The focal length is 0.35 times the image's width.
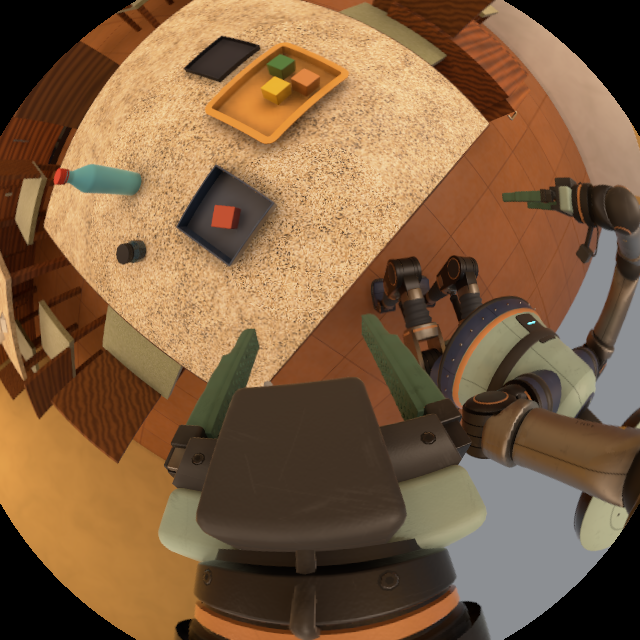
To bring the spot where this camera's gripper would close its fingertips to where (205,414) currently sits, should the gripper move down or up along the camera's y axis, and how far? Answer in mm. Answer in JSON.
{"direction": "down", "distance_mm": 32}

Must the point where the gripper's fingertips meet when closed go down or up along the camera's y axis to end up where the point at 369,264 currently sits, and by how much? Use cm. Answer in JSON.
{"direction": "up", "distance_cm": 11.9}

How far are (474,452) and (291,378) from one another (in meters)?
1.262

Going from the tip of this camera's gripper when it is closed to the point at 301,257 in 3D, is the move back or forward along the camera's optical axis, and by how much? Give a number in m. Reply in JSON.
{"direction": "forward", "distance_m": 0.243}

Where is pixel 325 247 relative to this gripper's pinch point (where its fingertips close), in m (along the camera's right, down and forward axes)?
(0.019, -0.146, 0.238)

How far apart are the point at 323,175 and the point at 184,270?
34.0 centimetres

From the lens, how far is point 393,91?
0.272m

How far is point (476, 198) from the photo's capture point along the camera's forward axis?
3.295ft

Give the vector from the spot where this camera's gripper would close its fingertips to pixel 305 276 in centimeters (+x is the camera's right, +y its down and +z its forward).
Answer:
(-2.0, -9.3, 25.8)

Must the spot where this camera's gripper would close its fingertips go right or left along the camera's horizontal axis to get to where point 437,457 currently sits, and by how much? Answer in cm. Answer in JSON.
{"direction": "right", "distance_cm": 3.9}

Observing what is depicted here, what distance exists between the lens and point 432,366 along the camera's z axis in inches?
25.58

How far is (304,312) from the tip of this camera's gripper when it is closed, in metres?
0.288

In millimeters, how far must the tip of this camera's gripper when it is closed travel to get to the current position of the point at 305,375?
1291

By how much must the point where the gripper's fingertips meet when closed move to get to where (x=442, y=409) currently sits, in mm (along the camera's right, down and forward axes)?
(54, 25, -99)

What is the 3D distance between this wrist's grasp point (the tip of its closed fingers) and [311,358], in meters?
1.214

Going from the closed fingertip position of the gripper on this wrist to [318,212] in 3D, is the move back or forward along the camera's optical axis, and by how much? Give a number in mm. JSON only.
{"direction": "forward", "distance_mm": 212}

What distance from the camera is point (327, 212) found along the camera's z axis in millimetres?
381

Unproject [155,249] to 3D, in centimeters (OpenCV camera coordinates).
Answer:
(-36.2, -15.5, 37.8)

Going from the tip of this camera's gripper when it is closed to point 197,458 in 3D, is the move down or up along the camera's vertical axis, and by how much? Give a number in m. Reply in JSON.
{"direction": "down", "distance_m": 0.033}

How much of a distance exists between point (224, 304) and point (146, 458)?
2796 mm
